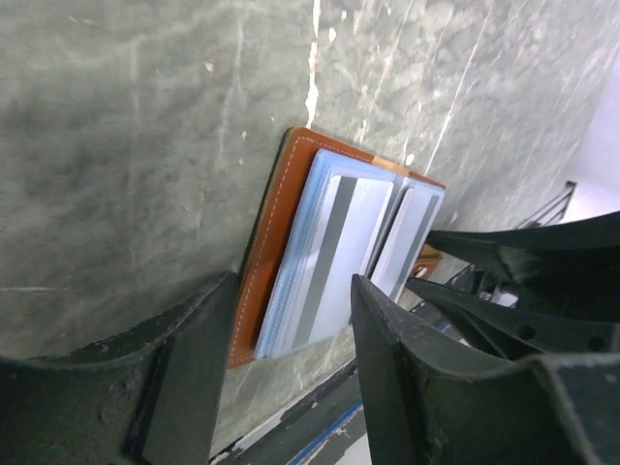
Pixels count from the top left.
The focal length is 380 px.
Q: Is it point (262,366) or point (197,203) that's closer to the camera?
A: Point (197,203).
Q: Which has the larger depth value, point (508,240) or point (513,93)?
A: Point (513,93).
Q: Work out how far point (475,42) is from the camera's viewpoint.
A: 220 mm.
Q: Seen from the camera, which is farther off, point (418,230) or point (29,139)?
A: Point (418,230).
